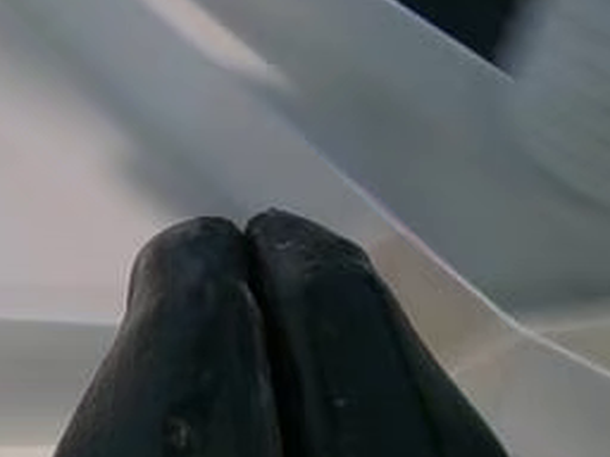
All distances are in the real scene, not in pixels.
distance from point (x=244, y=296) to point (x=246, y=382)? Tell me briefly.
0.010 metres or so.

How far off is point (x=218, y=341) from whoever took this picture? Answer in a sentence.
It's 0.069 metres away.

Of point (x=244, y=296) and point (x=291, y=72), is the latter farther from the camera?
Yep.

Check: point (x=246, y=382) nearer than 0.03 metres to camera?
Nope.

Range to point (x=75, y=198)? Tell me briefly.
Close to 0.195 metres.

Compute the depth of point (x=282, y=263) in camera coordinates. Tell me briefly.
Maybe 0.081 metres.

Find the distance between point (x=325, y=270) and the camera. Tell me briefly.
Maybe 0.080 metres.

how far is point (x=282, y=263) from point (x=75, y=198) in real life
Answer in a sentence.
The distance is about 0.123 metres.

